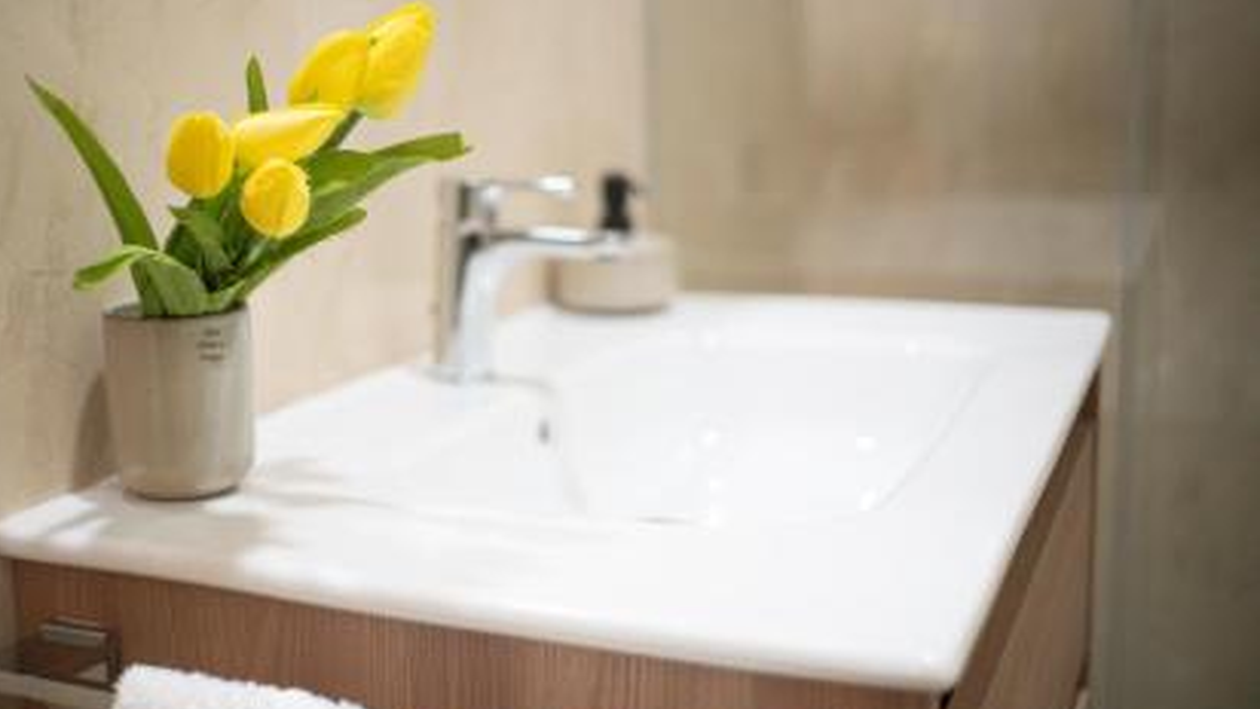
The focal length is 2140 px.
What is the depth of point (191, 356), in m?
1.099
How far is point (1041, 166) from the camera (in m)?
1.685
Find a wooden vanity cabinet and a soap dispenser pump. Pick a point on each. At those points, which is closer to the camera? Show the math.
Wooden vanity cabinet: pixel (628, 695), depth ≈ 96.6 cm
Soap dispenser pump: pixel (625, 267), depth ≈ 166.4 cm
Comparison: 96.6 < 166.4
Answer: wooden vanity cabinet
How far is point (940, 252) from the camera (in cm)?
174.6
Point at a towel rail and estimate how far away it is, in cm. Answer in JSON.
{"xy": [93, 673], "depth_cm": 108.4}
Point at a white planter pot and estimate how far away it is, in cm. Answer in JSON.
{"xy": [178, 401], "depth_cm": 110.3}
